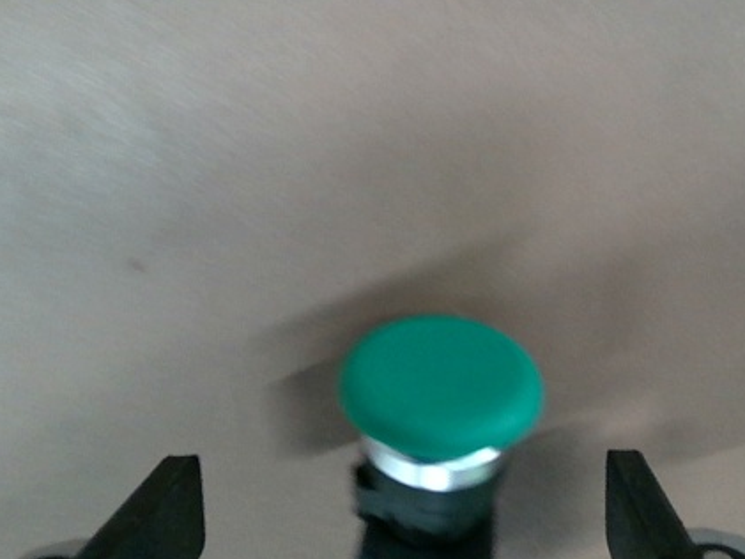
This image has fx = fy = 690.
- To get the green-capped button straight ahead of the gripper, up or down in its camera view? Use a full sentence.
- From the wrist cam's viewpoint, getting the tool on the green-capped button means going up.
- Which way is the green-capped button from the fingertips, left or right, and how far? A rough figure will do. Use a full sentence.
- The lateral shift required before the jaws line up with the green-capped button is 8 mm right.
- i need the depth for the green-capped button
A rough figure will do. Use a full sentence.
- The green-capped button appears at a camera distance of 126 mm.
